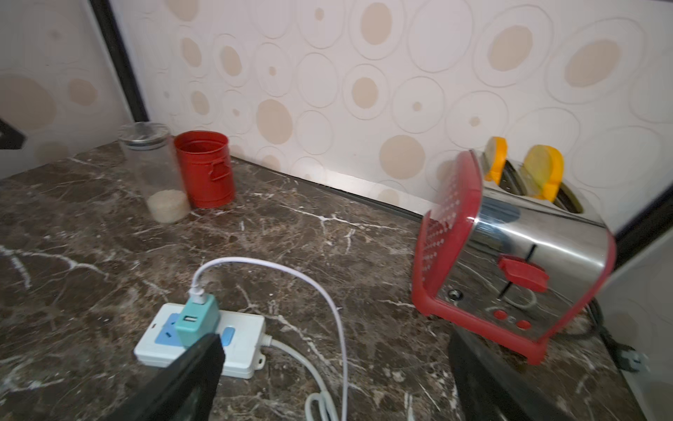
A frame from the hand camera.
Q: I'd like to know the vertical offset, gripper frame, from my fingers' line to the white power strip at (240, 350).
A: down: 165mm
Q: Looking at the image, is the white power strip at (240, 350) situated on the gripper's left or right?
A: left
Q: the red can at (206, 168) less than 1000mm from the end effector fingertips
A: yes
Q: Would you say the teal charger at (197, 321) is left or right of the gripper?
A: left
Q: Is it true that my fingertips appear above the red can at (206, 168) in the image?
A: no
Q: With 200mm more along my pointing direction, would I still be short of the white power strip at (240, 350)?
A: no
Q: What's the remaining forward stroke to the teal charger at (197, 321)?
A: about 104mm
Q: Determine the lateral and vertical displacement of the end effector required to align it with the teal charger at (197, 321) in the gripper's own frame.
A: left: 143mm; down: 115mm
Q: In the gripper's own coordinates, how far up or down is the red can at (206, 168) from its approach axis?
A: down: 41mm
